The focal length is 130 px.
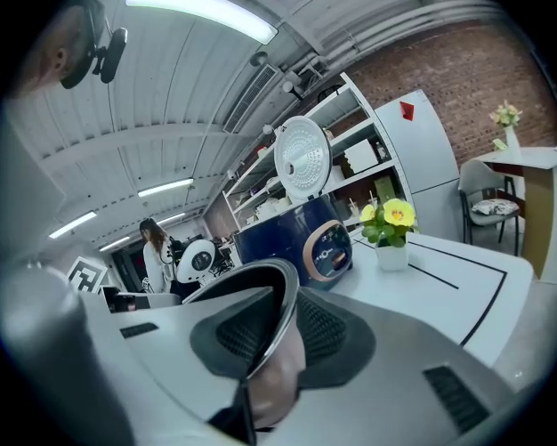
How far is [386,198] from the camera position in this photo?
119.1cm

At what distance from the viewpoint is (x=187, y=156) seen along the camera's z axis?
2.31 metres

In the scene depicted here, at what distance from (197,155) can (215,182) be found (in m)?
1.94

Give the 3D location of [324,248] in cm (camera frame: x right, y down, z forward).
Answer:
(7.8, 4.4, 21.9)

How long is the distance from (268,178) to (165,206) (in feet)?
12.50

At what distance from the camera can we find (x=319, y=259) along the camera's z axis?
0.715ft

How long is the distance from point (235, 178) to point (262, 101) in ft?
5.05

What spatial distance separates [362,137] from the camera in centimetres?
119.4

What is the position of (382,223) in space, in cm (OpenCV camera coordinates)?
(18.5, 0.0, 20.3)

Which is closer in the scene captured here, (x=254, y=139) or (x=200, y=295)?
(x=200, y=295)

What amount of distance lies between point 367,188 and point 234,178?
2405mm

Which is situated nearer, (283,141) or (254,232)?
(254,232)

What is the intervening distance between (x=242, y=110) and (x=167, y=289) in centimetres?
239.4

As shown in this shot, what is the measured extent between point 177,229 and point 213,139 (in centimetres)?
435.3

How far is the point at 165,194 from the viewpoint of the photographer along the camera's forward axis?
3138mm

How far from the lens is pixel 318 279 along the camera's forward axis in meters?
0.22

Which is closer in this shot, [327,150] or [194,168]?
[327,150]

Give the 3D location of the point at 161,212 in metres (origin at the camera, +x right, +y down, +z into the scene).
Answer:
(-4.184, -0.375, 3.960)

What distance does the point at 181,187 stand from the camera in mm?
3311

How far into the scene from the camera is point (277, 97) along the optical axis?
150.0 cm

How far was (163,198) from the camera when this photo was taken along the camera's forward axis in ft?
10.52

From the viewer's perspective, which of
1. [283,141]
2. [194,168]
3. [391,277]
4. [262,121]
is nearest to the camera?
[391,277]

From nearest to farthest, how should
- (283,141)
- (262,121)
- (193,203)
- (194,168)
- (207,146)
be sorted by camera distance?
(283,141) < (262,121) < (207,146) < (194,168) < (193,203)
